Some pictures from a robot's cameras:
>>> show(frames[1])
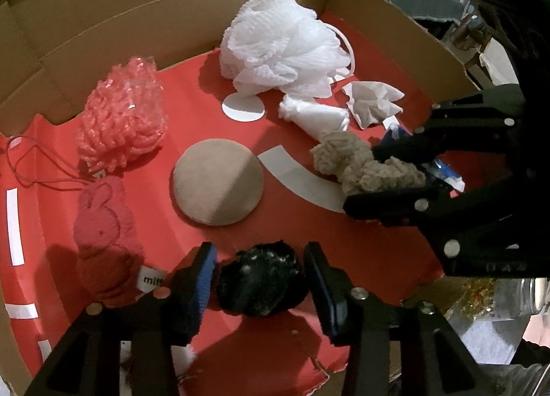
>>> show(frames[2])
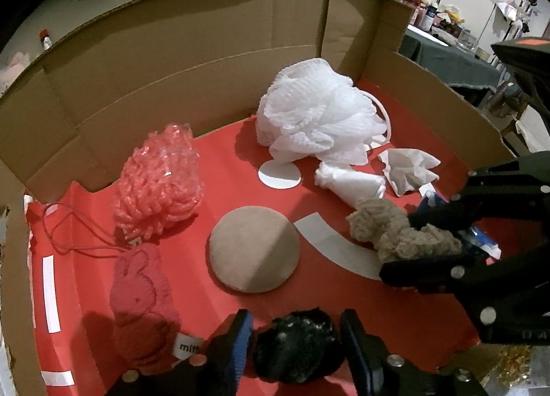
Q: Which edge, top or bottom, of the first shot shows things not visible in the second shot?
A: Bottom
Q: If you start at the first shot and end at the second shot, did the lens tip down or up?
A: Up
